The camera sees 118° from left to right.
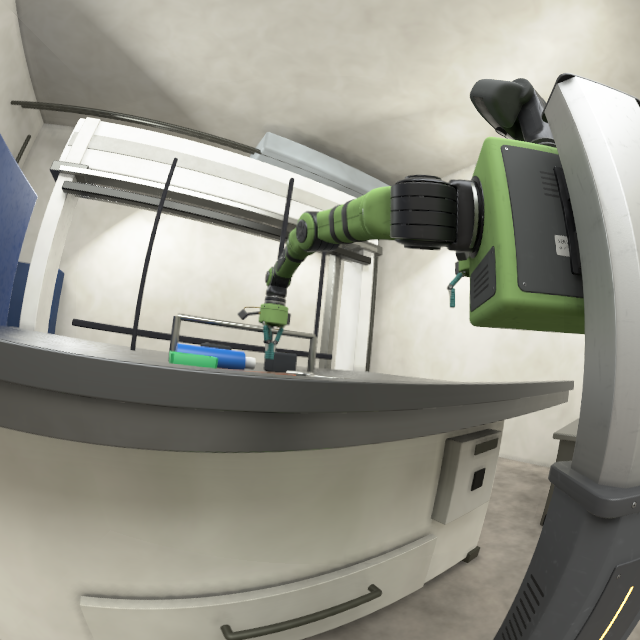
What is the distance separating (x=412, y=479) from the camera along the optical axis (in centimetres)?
87.2

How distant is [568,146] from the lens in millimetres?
210

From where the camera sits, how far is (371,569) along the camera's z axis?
0.719 meters

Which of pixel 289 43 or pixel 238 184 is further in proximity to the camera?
pixel 289 43

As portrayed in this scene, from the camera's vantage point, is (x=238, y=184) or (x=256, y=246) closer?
(x=238, y=184)

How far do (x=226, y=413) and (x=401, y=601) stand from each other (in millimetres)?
1193

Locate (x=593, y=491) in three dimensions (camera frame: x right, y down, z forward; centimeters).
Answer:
(20.0, 12.5, 13.9)

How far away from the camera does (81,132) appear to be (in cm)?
137.5

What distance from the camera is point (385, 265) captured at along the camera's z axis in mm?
5090

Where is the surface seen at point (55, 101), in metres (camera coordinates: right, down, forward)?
(-3.563, -2.943, 2.338)

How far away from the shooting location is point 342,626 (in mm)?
709

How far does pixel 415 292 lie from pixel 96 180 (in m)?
4.107

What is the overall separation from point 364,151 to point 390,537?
4310 mm

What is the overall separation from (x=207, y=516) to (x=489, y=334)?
3.529m

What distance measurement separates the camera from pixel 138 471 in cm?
49.1

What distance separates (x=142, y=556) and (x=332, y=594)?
53.3cm

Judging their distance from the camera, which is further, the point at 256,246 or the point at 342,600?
the point at 256,246

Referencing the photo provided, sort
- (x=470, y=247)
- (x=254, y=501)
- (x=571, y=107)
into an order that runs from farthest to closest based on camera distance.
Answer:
(x=254, y=501)
(x=470, y=247)
(x=571, y=107)

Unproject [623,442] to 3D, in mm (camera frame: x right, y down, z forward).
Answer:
(227, 92, 140)

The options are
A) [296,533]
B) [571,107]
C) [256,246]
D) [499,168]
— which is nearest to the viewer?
[571,107]

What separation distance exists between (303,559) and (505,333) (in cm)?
327.6

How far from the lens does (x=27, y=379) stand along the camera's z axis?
0.723ft

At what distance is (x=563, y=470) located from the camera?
0.193 m
